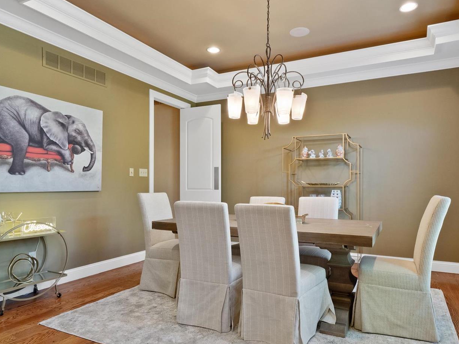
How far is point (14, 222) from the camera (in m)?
2.623
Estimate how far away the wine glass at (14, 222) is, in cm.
268.8
